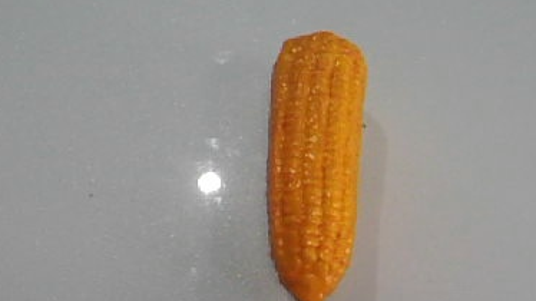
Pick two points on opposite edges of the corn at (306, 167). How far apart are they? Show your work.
Actual size ~ 4.1 cm
Endpoints: (268, 165), (359, 172)
Size in pixels = sqrt((359 - 268)**2 + (172 - 165)**2) = 91 px
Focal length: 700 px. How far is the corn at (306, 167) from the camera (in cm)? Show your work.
Depth = focal length * actual size / size in pixels = 700 * 4.1 / 91 = 31.5 cm
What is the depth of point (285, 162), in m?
0.313
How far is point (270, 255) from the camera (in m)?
0.334
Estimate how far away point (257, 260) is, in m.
0.334
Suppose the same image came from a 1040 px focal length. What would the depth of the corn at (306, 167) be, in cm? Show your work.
Depth = focal length * actual size / size in pixels = 1040 * 4.1 / 91 = 46.9 cm
